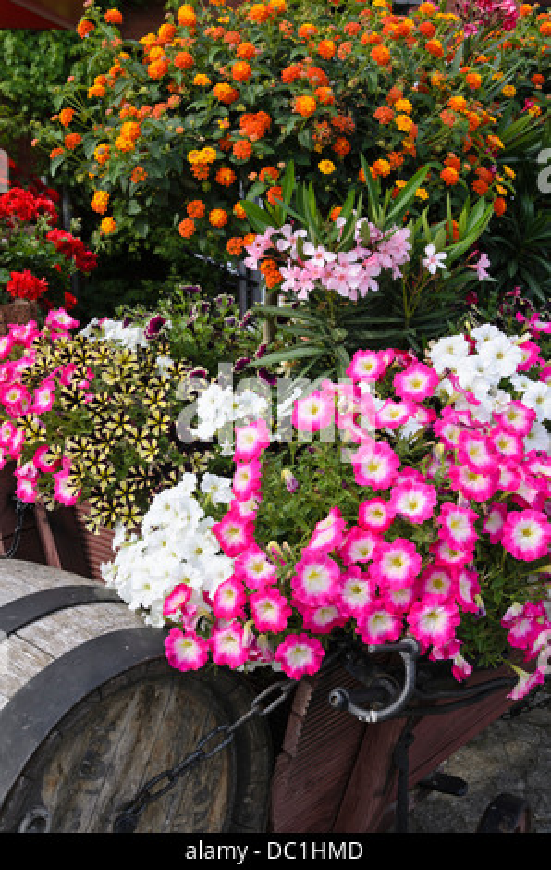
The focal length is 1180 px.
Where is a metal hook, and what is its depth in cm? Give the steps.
Position in the image: (396, 702)
Opposite edges: (354, 715), (418, 650)
Apparent size = sqrt((418 - 354)^2 + (715 - 650)^2) = 91 px
True size: about 9.5 cm
Depth = focal length * true size / apparent size = 1180 * 9.5 / 91 = 123.2 cm
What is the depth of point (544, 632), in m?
1.324
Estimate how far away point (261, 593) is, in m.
1.254
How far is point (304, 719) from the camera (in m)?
1.317
